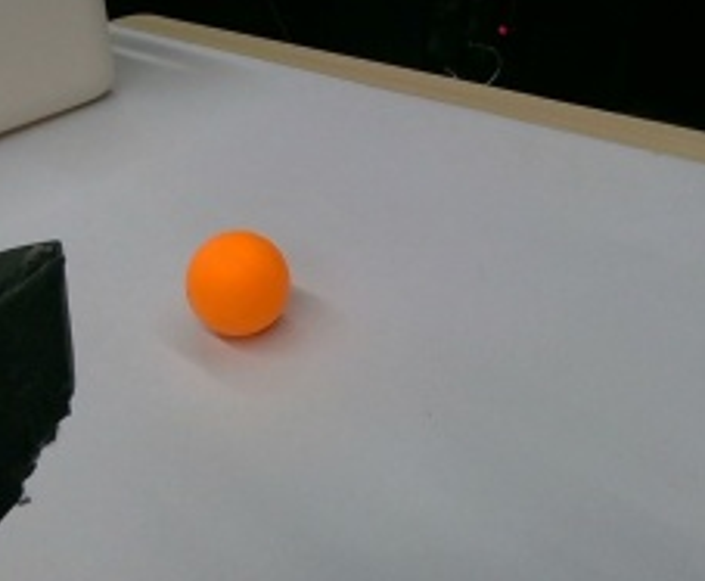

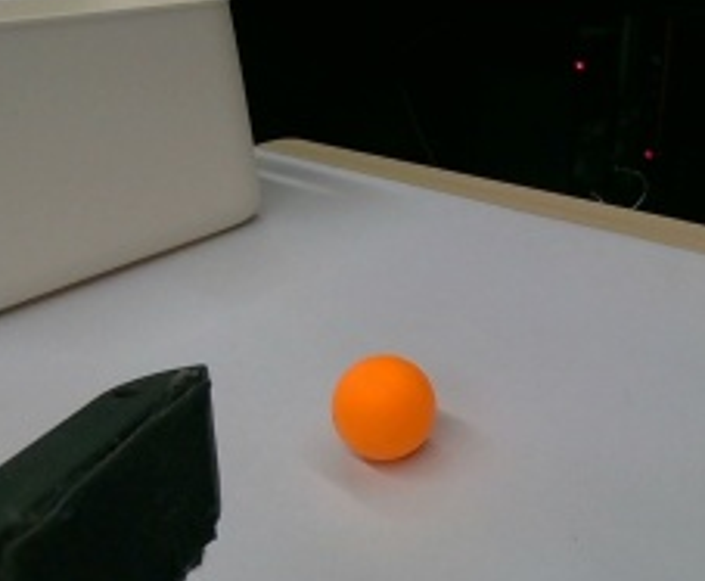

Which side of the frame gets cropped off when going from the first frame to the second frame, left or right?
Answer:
Right.
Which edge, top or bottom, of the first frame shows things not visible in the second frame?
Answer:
Bottom.
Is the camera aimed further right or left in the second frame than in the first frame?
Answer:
Left.
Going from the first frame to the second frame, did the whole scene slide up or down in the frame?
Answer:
Down.
